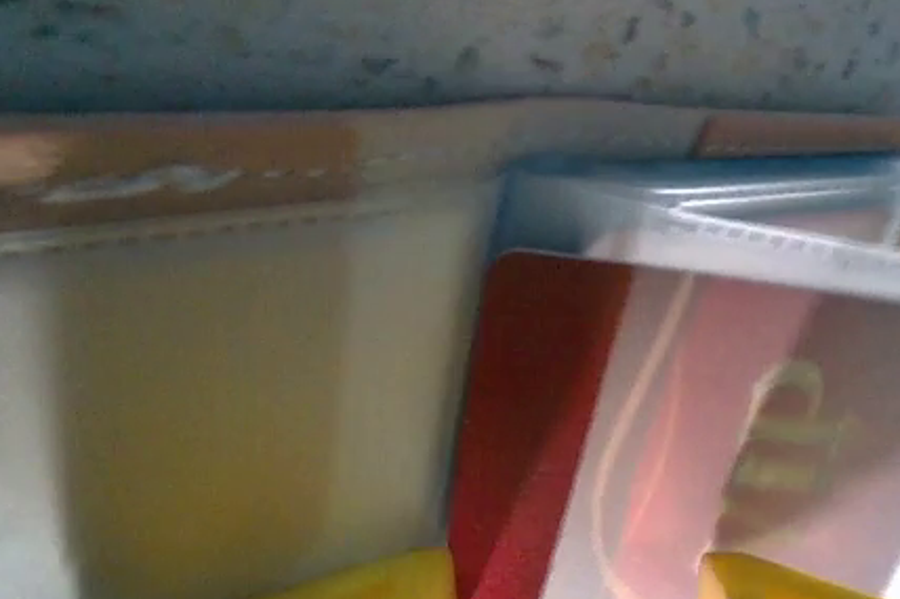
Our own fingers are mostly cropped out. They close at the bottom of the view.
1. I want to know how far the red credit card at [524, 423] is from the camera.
About 8.6 centimetres
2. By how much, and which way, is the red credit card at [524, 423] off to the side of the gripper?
0.5 centimetres to the left
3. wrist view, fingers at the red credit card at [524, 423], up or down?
Up
